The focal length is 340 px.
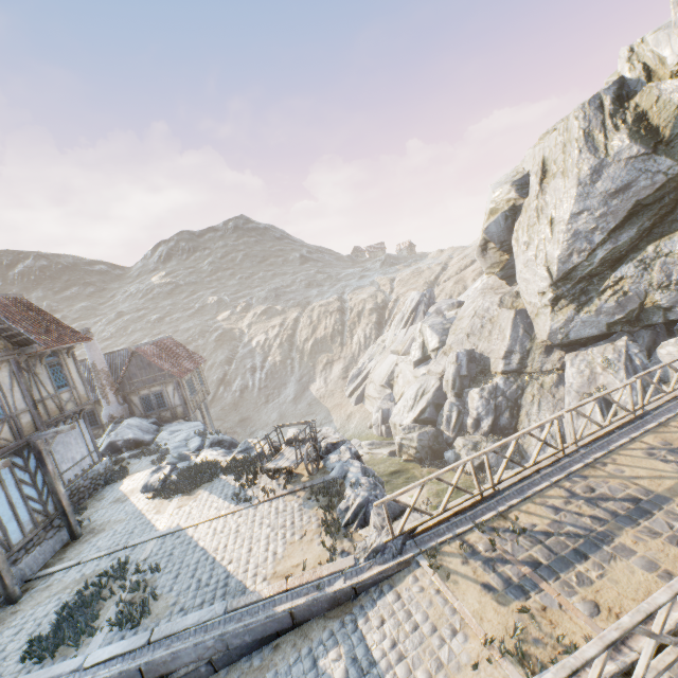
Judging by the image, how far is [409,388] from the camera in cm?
3362

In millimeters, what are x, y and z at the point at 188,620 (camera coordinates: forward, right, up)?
(7523, -3350, -6242)

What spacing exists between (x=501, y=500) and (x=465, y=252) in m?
66.5

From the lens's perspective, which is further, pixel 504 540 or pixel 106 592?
pixel 106 592

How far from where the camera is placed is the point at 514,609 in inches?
235

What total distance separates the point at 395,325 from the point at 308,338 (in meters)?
18.6

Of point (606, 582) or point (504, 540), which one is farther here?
point (504, 540)

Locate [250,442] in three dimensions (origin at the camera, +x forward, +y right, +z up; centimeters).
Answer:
(1608, -420, -490)

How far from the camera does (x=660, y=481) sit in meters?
7.89

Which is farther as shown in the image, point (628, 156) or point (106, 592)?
point (628, 156)

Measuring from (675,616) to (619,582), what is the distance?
79cm

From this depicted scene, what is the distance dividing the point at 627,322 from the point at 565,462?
15.5 meters

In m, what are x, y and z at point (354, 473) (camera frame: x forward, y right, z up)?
(11.63, 0.53, -4.60)

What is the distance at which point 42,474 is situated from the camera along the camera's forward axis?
1220 centimetres

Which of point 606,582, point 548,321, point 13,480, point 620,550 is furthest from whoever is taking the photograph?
point 548,321

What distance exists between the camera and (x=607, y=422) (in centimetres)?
1019

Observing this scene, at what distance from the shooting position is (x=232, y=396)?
164 feet

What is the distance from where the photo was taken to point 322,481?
1175cm

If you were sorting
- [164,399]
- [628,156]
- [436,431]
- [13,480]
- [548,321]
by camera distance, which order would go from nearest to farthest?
[13,480] < [628,156] < [548,321] < [164,399] < [436,431]

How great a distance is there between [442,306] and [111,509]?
3430 centimetres

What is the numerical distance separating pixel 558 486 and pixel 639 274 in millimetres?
16286

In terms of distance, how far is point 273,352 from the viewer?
189 feet

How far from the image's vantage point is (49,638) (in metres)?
7.91
